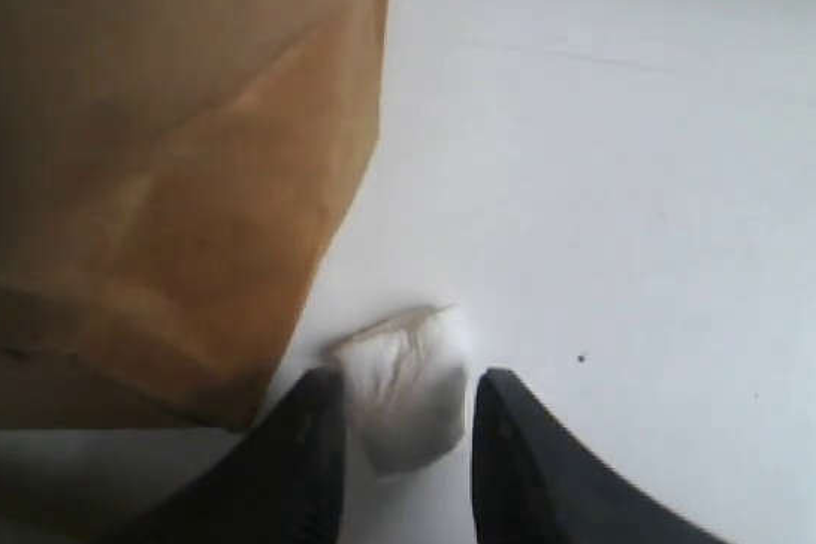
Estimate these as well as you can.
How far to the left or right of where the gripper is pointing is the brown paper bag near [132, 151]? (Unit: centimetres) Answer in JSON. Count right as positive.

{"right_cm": -2.8}

